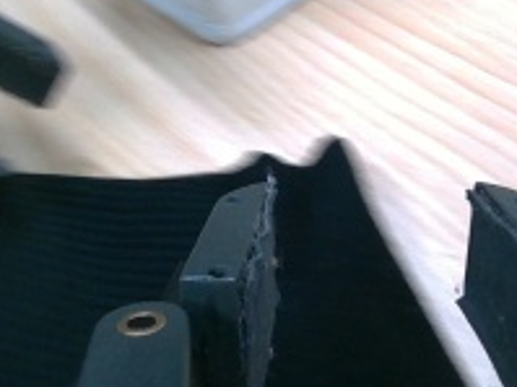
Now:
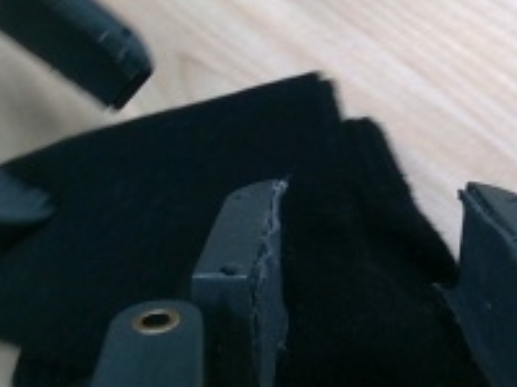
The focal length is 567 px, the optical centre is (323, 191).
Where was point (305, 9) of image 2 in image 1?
[201, 103]
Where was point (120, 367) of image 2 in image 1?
on the gripper
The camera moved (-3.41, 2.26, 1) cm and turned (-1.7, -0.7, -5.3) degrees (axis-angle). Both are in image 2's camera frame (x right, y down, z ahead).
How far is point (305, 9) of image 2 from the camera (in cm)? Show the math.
In image 1: (201, 103)
Lens distortion: small
Without the rotation = (201, 103) rotated by (1.7, 0.7, 5.3) degrees = (217, 75)
Disparity in x = 217 - 305 = -88 px
Pixels from centre = 217 - 323 = -106 px
Depth = (focal length * move right - pixels from centre * move ahead) / disparity = (567 * (-3.41) - (-106) * 1) / (-88) = (-1933.47 - (-106)) / (-88) = -1827.47 / (-88) = 20.8 cm
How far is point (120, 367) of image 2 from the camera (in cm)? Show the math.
In image 1: it moves with the camera, so can't triangulate
Estimated depth ≈ 5.8 cm
